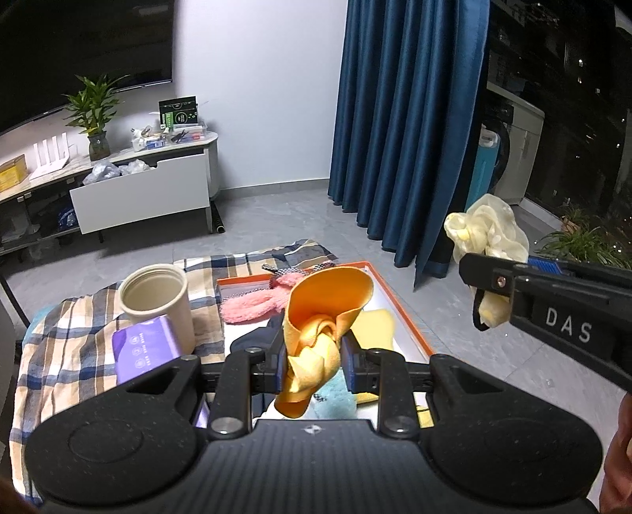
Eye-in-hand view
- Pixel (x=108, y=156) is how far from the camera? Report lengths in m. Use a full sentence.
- The estimated depth of pixel (x=108, y=156) from the camera is 1.01 m.
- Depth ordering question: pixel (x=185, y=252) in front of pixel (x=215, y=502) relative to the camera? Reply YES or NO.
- NO
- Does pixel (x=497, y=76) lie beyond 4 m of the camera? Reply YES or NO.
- NO
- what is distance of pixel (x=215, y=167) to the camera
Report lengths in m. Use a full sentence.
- Pixel (x=215, y=167) has a depth from the camera of 1.23 m.
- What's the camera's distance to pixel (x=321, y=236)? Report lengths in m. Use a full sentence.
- The distance between the camera and pixel (x=321, y=236) comes out to 1.40 m.
